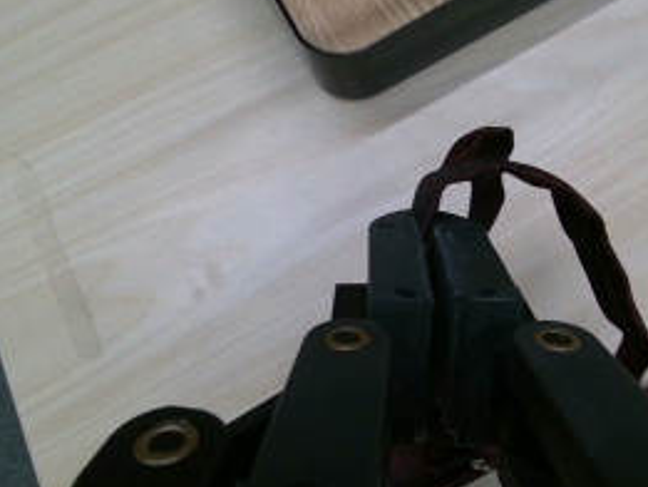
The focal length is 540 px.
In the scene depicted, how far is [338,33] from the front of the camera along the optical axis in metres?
0.201

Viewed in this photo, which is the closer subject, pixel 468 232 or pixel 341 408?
pixel 341 408

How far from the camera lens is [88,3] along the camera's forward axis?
9.47 inches

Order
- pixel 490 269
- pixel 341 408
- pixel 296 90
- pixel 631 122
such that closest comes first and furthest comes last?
pixel 341 408 < pixel 490 269 < pixel 631 122 < pixel 296 90

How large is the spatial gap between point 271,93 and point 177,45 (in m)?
0.047

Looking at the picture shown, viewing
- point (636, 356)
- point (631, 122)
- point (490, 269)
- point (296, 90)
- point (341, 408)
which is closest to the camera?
point (341, 408)

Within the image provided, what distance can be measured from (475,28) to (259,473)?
7.08 inches

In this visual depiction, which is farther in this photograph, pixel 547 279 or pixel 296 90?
pixel 296 90

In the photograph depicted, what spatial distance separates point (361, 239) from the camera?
7.42 inches

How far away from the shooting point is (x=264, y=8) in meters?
0.221

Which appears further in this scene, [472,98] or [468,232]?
[472,98]

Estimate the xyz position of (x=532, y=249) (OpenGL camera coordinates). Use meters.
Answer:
(0.070, -0.002, -0.175)

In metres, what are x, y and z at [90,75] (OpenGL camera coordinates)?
(-0.093, 0.067, -0.230)

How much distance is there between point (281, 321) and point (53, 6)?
171 millimetres

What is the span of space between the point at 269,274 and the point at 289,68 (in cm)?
8.1

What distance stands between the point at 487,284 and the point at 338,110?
0.434 ft

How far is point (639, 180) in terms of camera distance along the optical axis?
0.173m

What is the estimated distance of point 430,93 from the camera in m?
0.197

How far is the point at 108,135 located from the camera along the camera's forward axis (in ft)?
0.725

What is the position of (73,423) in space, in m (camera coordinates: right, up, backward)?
(-0.085, -0.062, -0.194)

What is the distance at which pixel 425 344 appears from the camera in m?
0.083

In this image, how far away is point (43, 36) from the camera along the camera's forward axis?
9.48 inches

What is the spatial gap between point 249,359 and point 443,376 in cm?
11.0
